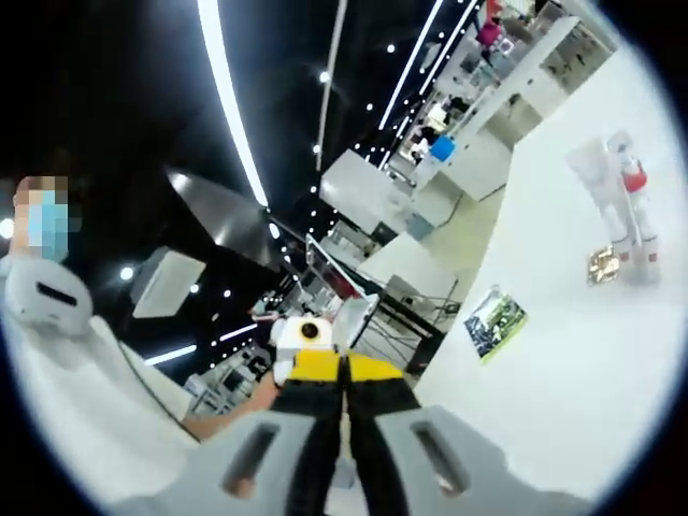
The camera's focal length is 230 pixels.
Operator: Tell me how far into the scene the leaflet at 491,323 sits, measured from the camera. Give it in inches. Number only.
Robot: 14
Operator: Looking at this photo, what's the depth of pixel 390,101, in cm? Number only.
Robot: 438
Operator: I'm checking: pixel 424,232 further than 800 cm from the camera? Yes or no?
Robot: no
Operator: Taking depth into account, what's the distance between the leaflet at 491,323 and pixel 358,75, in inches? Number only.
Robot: 165
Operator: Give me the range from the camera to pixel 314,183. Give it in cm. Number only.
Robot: 474
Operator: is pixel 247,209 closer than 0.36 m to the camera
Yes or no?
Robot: no
